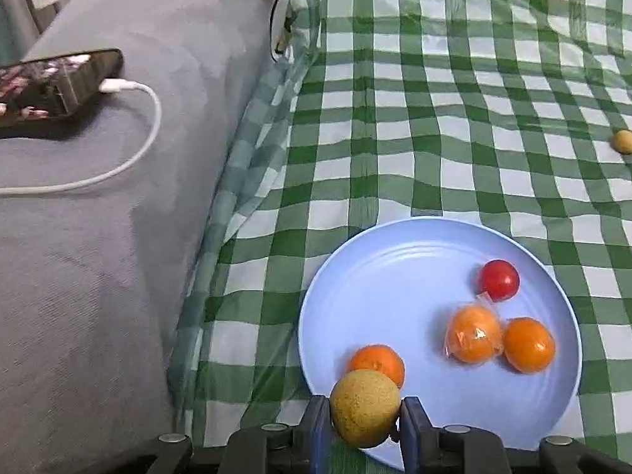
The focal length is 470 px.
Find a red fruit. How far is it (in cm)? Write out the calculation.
Position in the image: (500, 280)
Endpoints: (477, 281), (519, 281)
Size in pixels = 519 − 477 = 42 px
Actual size ≈ 3.2 cm
Depth = focal length × actual size / size in pixels = 470 × 3.2 / 42 = 35.8 cm
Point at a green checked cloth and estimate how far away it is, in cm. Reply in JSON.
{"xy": [506, 63], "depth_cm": 52.3}
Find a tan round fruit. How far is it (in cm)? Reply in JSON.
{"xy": [365, 406], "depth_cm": 13.5}
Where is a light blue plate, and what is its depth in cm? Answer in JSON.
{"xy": [381, 290], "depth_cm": 34.5}
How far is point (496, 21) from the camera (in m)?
0.519
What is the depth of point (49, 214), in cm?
20.3
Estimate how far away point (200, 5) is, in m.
0.329
